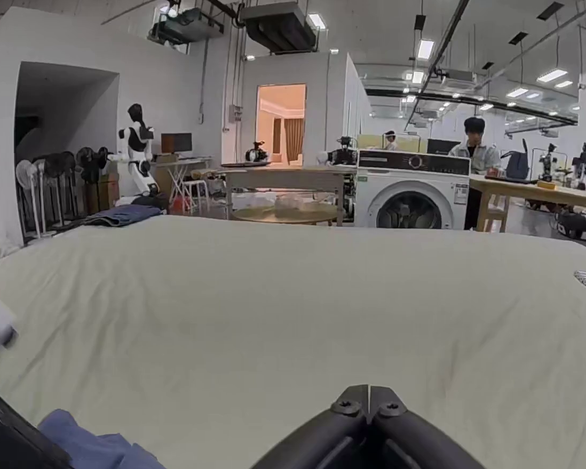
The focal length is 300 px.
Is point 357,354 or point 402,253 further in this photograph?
point 402,253

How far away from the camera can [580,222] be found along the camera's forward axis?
108.00 inches

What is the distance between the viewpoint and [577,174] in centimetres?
348.9

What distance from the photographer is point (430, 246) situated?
0.816 m

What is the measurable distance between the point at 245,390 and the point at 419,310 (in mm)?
313

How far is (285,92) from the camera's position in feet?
21.931

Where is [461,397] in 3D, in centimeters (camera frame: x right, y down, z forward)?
(18.3, 18.8, 27.3)

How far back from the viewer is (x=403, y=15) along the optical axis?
6.729 m

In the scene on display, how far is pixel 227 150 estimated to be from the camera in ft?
21.402

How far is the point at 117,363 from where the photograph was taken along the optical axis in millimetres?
369

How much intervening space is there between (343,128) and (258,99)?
2090 mm

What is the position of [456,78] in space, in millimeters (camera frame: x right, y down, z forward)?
(4348, -4592, 7058)

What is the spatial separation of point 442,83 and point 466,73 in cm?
79.8

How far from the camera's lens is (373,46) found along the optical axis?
7.558 metres

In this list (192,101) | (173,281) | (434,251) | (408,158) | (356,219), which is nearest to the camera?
(173,281)

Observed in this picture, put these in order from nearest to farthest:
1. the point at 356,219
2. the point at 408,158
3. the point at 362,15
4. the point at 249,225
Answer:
the point at 249,225 < the point at 408,158 < the point at 356,219 < the point at 362,15

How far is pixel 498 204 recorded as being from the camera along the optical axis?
2.330 m

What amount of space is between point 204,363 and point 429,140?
8.335 meters

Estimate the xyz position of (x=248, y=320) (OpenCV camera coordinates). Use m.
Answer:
(-0.075, 0.135, 0.477)

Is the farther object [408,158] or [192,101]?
[192,101]

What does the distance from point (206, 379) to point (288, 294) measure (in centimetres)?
24.4

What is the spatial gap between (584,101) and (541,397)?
24.839 feet

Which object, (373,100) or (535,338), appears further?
(373,100)
